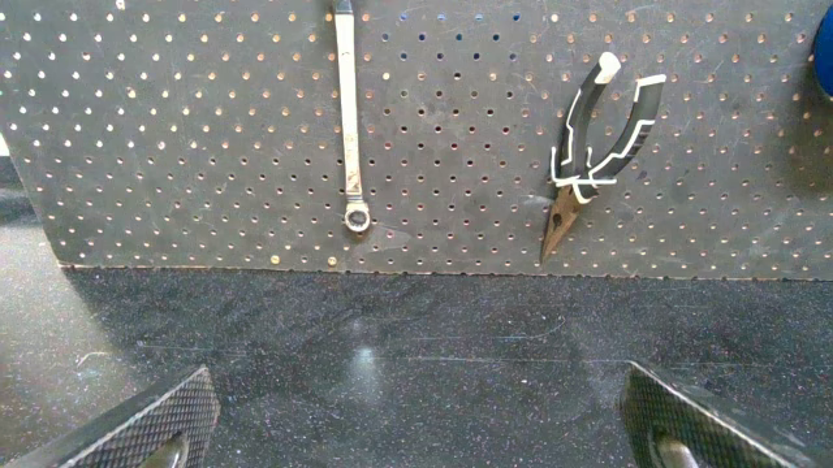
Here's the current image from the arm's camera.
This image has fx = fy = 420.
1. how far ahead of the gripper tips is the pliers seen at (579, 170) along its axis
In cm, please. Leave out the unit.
25.4
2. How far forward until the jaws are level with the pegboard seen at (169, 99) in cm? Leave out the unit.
25.2
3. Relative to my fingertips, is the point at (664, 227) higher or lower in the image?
higher
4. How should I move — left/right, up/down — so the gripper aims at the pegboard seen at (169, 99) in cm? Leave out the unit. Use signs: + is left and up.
+20.0, +2.4
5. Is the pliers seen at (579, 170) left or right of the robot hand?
right
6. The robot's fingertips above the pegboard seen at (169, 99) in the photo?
no
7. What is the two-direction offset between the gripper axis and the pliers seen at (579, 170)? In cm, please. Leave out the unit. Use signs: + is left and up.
-11.8, -2.7
